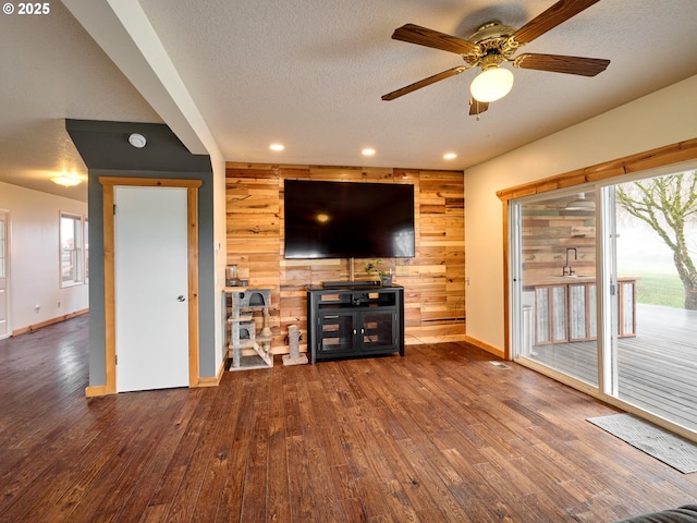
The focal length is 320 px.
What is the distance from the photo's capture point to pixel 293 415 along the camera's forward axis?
2.64 meters

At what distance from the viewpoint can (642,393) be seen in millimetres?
2766

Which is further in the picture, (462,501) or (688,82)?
(688,82)

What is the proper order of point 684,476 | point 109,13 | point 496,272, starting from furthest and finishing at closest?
1. point 496,272
2. point 684,476
3. point 109,13

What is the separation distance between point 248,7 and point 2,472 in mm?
3018

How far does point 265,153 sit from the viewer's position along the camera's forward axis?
376cm

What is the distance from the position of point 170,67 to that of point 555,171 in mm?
3404

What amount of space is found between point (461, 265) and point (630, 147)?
2.47m

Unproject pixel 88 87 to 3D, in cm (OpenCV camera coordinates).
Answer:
(-175, -117, 219)

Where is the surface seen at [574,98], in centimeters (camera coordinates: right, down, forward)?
(174, -125, 250)

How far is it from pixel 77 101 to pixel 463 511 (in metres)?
3.62

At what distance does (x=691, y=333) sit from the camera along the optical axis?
2.46m

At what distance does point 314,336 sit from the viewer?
393cm

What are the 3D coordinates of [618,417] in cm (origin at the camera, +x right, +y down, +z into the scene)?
(211, 122, 253)

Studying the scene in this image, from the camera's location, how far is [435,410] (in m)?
2.70

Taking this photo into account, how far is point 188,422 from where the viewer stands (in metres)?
2.56

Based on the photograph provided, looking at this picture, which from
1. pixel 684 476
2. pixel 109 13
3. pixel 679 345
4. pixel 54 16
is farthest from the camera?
pixel 679 345

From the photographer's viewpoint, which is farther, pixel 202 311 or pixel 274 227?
pixel 274 227

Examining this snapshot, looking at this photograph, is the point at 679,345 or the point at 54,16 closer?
the point at 54,16

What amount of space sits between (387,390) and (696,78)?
3260 millimetres

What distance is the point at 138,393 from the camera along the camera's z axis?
3082mm

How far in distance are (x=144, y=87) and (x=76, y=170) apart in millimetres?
3611

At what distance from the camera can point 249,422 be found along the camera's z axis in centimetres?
255
